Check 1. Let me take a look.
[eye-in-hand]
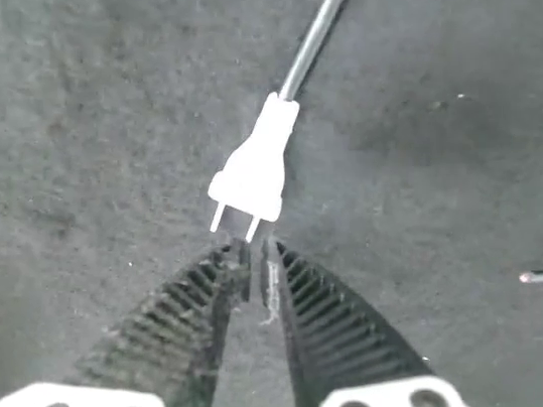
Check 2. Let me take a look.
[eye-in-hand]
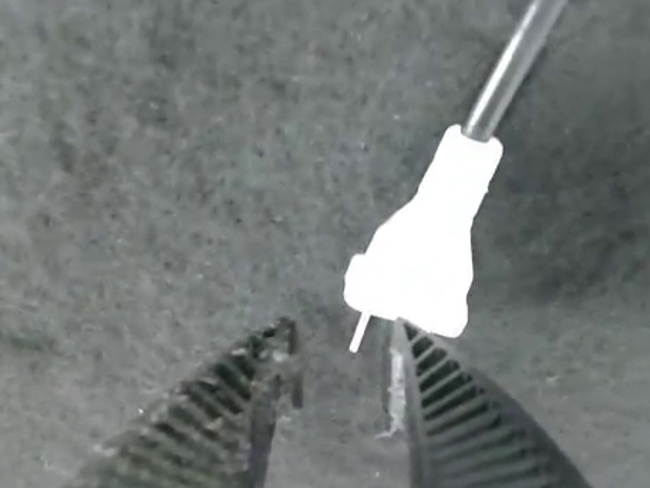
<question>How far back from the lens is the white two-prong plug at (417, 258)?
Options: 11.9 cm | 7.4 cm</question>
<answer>11.9 cm</answer>
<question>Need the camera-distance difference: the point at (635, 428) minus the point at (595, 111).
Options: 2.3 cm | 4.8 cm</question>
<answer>4.8 cm</answer>
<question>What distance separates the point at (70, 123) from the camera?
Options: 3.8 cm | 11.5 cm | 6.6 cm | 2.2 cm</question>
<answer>11.5 cm</answer>
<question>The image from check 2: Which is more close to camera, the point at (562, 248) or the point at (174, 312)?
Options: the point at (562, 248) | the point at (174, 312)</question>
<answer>the point at (562, 248)</answer>
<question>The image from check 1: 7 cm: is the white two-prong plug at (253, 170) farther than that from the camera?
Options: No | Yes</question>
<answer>Yes</answer>
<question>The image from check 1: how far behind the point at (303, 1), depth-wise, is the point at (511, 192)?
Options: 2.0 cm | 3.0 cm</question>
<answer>3.0 cm</answer>
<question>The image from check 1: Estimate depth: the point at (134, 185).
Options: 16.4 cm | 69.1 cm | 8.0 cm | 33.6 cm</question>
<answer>16.4 cm</answer>
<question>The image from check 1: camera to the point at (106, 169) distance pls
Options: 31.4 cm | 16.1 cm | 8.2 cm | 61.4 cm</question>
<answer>16.1 cm</answer>
